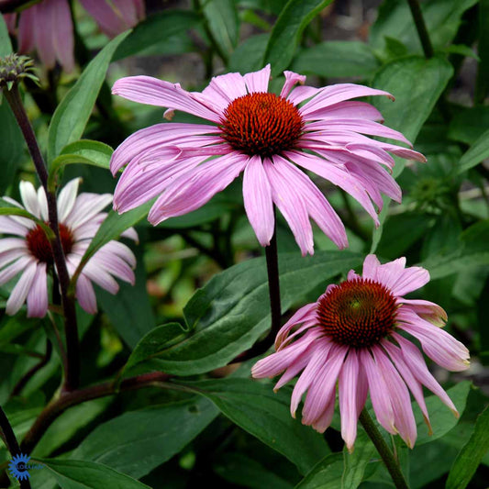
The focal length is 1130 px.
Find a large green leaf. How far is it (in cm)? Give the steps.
Location: (242, 308)
Endpoints: (152, 367), (349, 251)
Span in pixels = sqrt((349 - 152)^2 + (367 - 251)^2) = 229 px
True span: about 9.0 cm
Distance from the camera = focal length * true span / span in pixels = 1130 * 9.0 / 229 = 44.4 cm
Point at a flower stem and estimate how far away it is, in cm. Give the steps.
Location: (56, 243)
Endpoints: (15, 83), (78, 383)
Span in pixels = sqrt((78 - 15)^2 + (383 - 83)^2) = 307 px
True span: about 11.9 cm
Distance from the camera = focal length * true span / span in pixels = 1130 * 11.9 / 307 = 43.8 cm
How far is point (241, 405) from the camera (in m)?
0.447
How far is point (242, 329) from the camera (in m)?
0.442
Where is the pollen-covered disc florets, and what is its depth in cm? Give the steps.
Location: (261, 124)
Endpoints: (221, 123), (303, 126)
Span in pixels = sqrt((303 - 221)^2 + (126 - 123)^2) = 82 px
True span: about 2.9 cm
Distance from the camera = focal length * true span / span in pixels = 1130 * 2.9 / 82 = 40.0 cm
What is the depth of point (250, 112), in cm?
40.4
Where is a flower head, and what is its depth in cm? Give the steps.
Location: (257, 151)
Endpoints: (119, 146), (422, 157)
Span in pixels = sqrt((422 - 119)^2 + (157 - 146)^2) = 303 px
True span: about 10.5 cm
Distance from the camera = focal length * true span / span in pixels = 1130 * 10.5 / 303 = 39.2 cm
